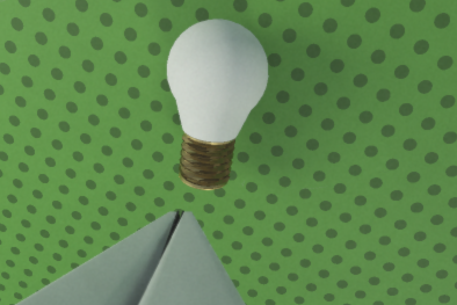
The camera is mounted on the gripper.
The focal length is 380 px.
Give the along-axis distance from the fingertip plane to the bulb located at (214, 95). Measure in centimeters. Estimated 4.0 cm.
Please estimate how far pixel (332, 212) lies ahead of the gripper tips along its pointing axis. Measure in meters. Approximately 0.080 m.
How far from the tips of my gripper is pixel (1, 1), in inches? I'd put it at 6.1 in.
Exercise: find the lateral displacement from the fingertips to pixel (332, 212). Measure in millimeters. Roughly 67 mm right for pixel (332, 212).
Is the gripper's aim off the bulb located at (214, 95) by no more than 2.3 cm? no
